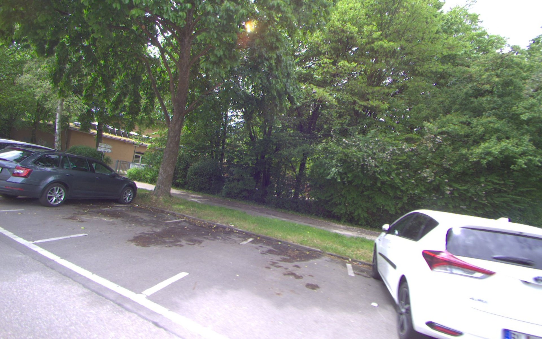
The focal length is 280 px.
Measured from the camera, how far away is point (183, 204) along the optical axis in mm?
10891

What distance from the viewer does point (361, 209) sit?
12.8 m

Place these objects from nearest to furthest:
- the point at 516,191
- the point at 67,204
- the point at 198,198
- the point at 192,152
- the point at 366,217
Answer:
the point at 67,204, the point at 516,191, the point at 366,217, the point at 198,198, the point at 192,152

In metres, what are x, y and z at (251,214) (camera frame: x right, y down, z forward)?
(-0.82, 1.46, 11.30)

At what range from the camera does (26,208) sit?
6.85 m

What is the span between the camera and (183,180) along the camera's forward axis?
18907 millimetres

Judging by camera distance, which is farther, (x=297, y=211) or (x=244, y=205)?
(x=297, y=211)

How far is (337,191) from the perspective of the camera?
44.5 ft

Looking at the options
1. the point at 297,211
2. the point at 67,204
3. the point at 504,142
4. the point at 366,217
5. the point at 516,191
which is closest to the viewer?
the point at 67,204

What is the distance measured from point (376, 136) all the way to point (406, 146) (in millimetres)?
1479

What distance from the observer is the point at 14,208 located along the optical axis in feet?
22.0

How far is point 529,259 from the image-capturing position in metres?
2.40

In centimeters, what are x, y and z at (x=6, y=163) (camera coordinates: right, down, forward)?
(-635, -31, 667)

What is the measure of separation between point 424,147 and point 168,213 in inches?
428

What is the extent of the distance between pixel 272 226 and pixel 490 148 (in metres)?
8.02

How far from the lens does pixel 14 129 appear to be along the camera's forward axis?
1424 inches

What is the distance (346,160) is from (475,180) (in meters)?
4.97

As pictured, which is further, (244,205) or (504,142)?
(244,205)

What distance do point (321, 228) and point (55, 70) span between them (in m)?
13.0

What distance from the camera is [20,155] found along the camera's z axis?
7.02 metres

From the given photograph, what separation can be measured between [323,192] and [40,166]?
439 inches

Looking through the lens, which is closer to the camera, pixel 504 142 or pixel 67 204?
pixel 67 204

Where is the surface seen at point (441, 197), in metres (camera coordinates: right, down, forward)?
(6.76, 0.80, 11.16)
